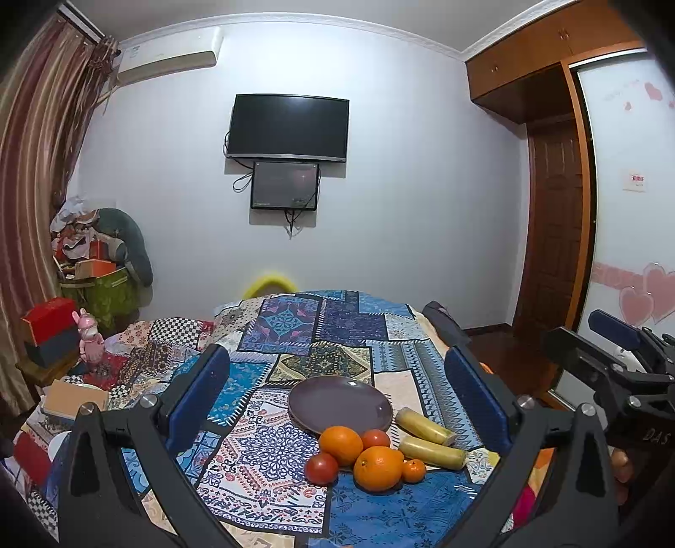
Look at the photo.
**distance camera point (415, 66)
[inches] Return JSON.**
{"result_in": 57.4}

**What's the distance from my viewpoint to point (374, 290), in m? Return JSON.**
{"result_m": 1.761}

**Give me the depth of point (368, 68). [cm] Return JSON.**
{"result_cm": 141.1}

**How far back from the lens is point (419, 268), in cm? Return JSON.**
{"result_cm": 179.5}

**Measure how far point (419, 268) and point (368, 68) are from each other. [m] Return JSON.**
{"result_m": 1.515}

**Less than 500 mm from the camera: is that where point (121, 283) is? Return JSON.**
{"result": false}

